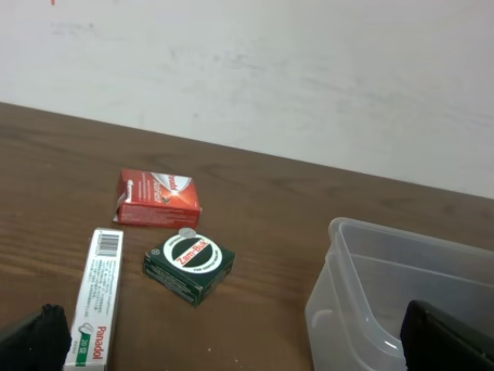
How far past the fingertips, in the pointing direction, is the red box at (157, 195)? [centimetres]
About 27.7 centimetres along the axis.

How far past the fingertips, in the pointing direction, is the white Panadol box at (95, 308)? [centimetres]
About 10.1 centimetres along the axis.

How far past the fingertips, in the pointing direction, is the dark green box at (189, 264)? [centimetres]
About 18.9 centimetres along the axis.

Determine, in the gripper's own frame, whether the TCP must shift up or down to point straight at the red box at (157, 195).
It's down.

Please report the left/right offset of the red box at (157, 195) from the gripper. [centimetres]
Around 7.6 centimetres left.

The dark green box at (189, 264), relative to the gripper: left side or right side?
Left, judging by the image.

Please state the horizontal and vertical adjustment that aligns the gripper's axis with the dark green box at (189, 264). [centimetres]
Shift 3.4 centimetres left and 12.3 centimetres down.

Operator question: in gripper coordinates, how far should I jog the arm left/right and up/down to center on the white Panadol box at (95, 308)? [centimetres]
You'd move 8.4 centimetres left and 9.2 centimetres down.

